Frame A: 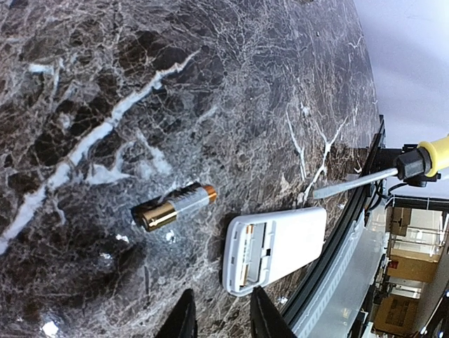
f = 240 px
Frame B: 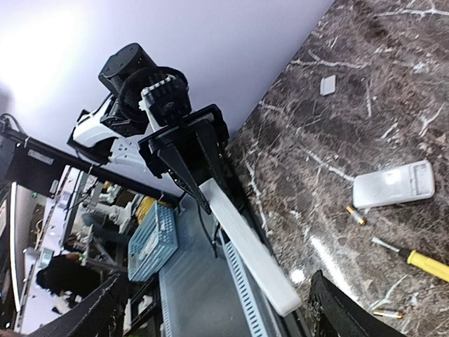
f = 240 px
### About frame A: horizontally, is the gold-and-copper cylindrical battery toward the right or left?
left

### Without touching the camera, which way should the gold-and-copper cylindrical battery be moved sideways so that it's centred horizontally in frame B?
left

